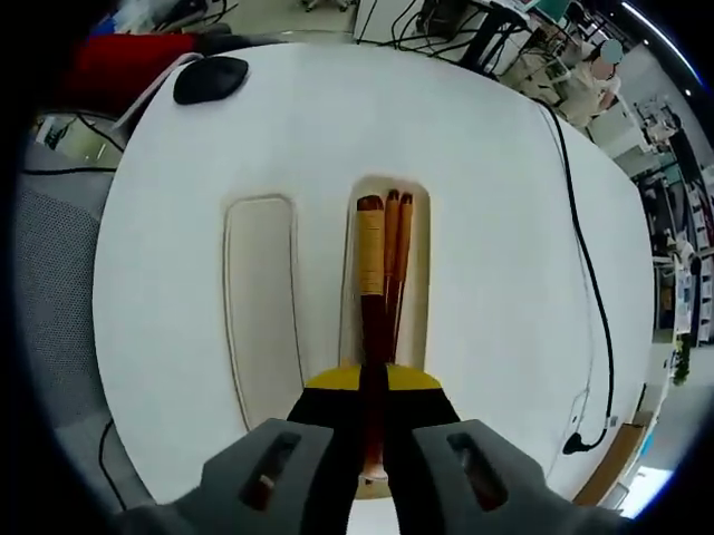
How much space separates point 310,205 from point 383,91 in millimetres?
142

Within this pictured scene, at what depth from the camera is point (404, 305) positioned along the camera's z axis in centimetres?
14.5

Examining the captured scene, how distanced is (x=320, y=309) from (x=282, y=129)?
0.147 meters

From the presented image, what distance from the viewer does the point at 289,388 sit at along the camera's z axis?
0.135m

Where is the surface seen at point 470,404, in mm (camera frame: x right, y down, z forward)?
(82, 117, 154)

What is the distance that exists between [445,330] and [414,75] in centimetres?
26.3

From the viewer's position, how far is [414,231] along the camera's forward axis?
0.161 meters

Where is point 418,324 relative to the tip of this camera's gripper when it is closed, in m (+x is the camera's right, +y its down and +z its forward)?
(0.021, -0.013, 0.019)

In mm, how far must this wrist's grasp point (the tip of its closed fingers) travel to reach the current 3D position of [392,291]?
40

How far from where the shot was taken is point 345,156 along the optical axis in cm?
16.9

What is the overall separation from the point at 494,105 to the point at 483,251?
20.2cm

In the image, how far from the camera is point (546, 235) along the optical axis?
0.636 feet

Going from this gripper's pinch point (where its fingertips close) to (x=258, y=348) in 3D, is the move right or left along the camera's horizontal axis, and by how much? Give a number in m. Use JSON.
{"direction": "left", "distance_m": 0.085}

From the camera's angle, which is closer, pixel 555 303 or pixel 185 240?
pixel 185 240

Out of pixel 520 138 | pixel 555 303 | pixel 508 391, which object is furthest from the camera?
pixel 520 138

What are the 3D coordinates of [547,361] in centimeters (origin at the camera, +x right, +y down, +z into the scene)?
(18.0, 10.3, 17.2)

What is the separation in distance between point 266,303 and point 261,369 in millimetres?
46

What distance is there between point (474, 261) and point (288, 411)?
0.178m

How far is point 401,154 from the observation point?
0.178 meters

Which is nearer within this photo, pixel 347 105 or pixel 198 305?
pixel 198 305

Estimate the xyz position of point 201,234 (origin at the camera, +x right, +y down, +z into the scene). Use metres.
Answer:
(-0.125, -0.019, 0.142)

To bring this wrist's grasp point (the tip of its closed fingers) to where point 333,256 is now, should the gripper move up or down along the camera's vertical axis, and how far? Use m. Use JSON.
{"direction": "up", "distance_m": 0.058}

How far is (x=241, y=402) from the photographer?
127 millimetres

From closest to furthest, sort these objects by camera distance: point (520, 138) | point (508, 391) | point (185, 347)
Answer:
1. point (185, 347)
2. point (508, 391)
3. point (520, 138)

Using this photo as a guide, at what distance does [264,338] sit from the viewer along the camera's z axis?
13.9 centimetres

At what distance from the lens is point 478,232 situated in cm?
17.8
